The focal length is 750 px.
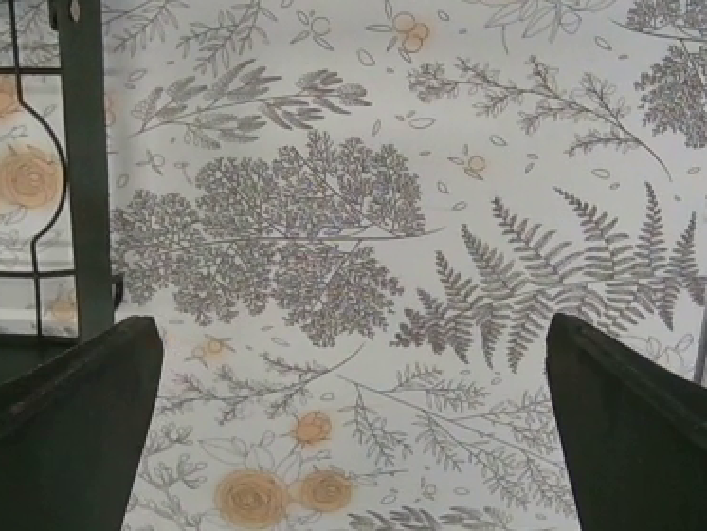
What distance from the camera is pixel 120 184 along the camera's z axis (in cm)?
35.0

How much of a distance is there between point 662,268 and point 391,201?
0.449 feet

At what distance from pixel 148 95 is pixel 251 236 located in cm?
8.0

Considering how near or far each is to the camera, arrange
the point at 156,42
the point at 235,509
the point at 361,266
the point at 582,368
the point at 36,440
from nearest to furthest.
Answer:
the point at 36,440 → the point at 582,368 → the point at 156,42 → the point at 361,266 → the point at 235,509

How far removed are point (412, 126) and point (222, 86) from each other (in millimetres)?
88

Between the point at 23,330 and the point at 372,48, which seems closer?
the point at 372,48

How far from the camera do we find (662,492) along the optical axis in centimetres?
9.4

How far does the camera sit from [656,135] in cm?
34.0

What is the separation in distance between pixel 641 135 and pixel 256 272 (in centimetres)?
19.2

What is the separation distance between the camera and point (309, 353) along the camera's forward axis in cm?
37.9

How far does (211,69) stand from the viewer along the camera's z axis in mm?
332

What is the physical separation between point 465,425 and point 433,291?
7.8 cm

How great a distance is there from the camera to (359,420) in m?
0.392

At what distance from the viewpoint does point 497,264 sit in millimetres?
362

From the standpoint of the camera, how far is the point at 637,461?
10.2 cm

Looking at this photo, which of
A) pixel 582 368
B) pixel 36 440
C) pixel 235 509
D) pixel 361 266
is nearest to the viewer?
pixel 36 440

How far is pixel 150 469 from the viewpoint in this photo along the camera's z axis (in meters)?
0.403

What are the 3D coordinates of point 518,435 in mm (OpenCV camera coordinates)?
(87, 89, 395)

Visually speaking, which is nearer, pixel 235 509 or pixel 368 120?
pixel 368 120

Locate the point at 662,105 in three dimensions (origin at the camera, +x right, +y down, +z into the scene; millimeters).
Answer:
(141, -73, 335)

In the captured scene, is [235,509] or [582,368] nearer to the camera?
[582,368]

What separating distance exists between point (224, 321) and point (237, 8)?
150 mm

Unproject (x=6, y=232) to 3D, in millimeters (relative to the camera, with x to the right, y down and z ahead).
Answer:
(-167, -16, 358)
